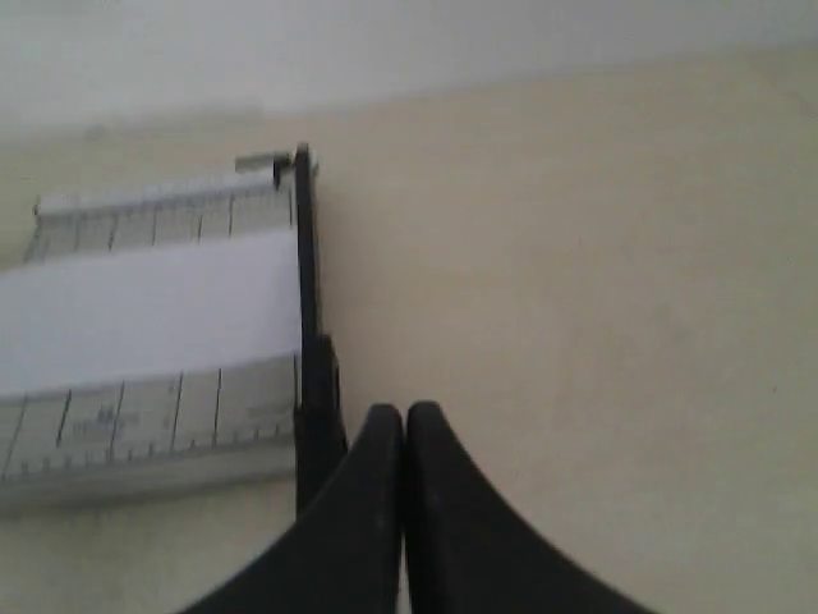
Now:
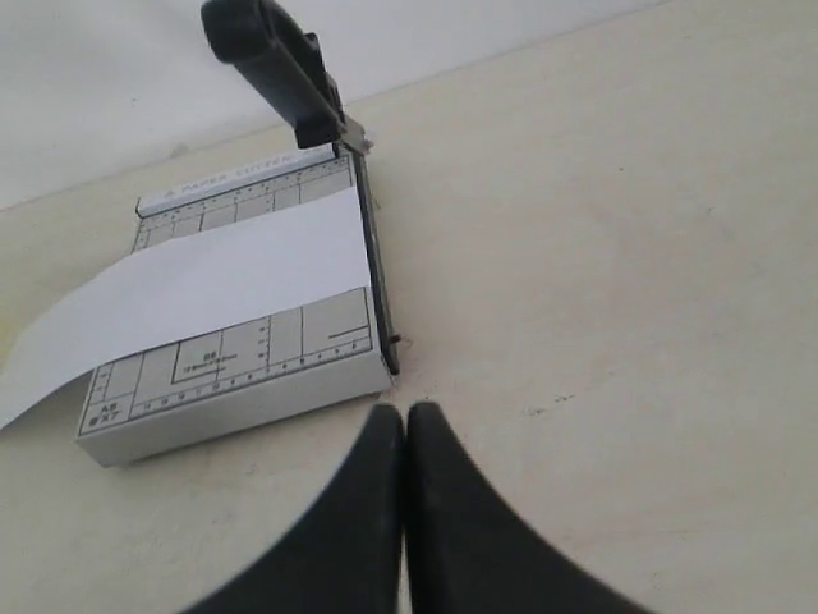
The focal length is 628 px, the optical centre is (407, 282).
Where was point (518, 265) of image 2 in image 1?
[456, 341]
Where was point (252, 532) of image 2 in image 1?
out of view
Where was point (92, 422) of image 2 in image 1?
out of view
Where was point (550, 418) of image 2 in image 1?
hidden
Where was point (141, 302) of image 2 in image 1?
[30, 329]
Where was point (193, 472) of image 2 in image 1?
[72, 543]
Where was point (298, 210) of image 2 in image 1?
[227, 243]
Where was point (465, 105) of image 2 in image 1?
[418, 140]
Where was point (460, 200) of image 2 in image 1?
[403, 252]
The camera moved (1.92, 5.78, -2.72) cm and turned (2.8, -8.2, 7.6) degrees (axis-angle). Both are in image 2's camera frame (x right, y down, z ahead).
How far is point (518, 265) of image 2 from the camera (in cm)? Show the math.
Same point in image 1: (456, 341)
Lens distortion: small
With the camera's turn undone = (456, 341) rotated by (-2.8, 8.2, -7.6) degrees = (558, 361)
Parallax in y = 361 - 265 = 96 px
Pixels from centre = 361 - 282 = 79 px
Depth = (focal length * move down - pixels from centre * move ahead) / parallax = (628 * 5.78 - 79 * (-2.72)) / 96 = (3629.84 - (-214.88)) / 96 = 3844.72 / 96 = 40.0 cm
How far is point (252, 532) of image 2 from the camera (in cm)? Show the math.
Same point in image 1: out of view, so can't triangulate
Estimated depth ≈ 32.4 cm
